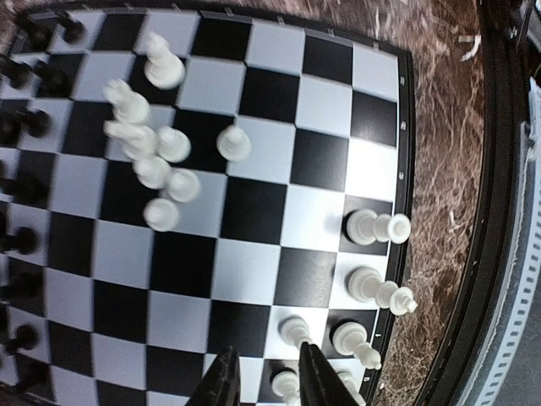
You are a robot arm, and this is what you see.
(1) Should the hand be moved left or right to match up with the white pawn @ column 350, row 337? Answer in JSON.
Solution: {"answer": "right"}
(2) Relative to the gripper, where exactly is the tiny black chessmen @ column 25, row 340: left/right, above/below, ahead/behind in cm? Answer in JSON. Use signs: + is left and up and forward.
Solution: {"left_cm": 14.0, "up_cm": -3.2, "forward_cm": 1.0}
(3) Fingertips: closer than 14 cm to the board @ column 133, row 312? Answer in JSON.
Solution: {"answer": true}
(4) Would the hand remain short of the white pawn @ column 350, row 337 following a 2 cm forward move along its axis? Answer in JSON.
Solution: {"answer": true}
